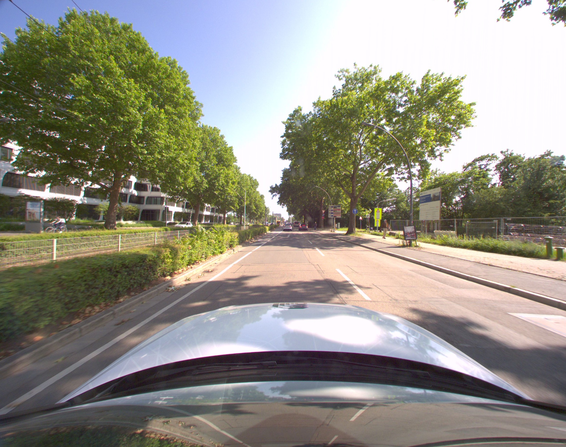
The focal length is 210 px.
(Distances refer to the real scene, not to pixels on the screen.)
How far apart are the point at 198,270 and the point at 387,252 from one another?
390 inches

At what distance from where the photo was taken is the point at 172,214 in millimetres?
63169

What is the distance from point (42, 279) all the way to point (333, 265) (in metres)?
7.45

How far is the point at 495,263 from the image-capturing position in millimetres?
8346

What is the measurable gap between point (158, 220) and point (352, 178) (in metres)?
52.8

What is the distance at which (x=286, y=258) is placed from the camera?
9.79 meters

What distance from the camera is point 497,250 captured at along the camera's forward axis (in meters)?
11.4

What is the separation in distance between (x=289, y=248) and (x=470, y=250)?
36.0 ft

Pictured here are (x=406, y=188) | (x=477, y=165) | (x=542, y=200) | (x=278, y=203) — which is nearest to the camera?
(x=542, y=200)

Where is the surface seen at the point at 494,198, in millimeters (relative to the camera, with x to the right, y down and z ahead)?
(24010, -2711, 24484)

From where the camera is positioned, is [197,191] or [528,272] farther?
[197,191]

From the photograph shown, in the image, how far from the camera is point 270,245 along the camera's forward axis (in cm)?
1528

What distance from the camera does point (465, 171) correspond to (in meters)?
31.2

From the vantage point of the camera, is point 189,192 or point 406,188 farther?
point 406,188

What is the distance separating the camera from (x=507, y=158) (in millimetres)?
27713

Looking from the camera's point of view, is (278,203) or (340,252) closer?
(340,252)

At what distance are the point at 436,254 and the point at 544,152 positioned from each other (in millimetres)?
33226

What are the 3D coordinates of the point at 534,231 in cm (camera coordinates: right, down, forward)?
(2688, 100, 2296)

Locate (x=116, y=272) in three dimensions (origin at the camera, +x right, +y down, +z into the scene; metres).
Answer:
(-3.25, 0.94, 4.03)

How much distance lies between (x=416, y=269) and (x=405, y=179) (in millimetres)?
11845

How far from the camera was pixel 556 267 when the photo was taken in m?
7.47

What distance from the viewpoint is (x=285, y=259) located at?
929 cm

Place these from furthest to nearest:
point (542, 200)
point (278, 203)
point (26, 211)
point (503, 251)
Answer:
1. point (278, 203)
2. point (542, 200)
3. point (26, 211)
4. point (503, 251)
